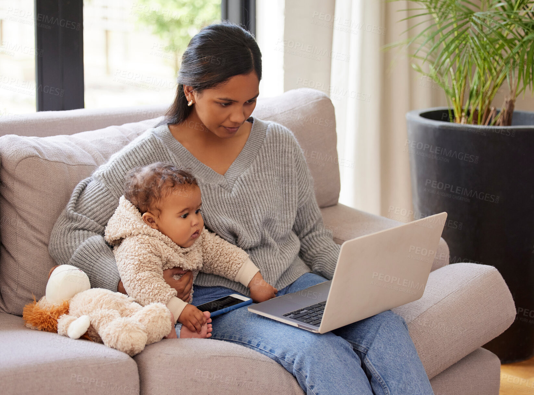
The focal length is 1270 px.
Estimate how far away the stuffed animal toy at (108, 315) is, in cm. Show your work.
Edge pixels: (40, 299), (176, 337)
True size across the view ≈ 25.2 cm
Size in the image = √((176 - 40)² + (337 - 299)²) = 141 px
Depth = focal length × true size / size in the image = 1270 × 25.2 / 141 = 227.0 cm
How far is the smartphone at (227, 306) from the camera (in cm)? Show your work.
Edge pixels: (196, 306), (252, 299)
True size across the view ≈ 10.7 cm
Size in the image = √((252 - 196)² + (306 - 299)²) = 56 px
Depth = focal length × true size / size in the image = 1270 × 10.7 / 56 = 242.7 cm
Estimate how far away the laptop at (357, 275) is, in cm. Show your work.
Edge pixels: (248, 310), (439, 241)
True size across the view ≈ 36.4 cm
Size in the image = √((439 - 248)² + (310 - 241)²) = 203 px
Depth = focal length × true size / size in the image = 1270 × 36.4 / 203 = 227.7 cm
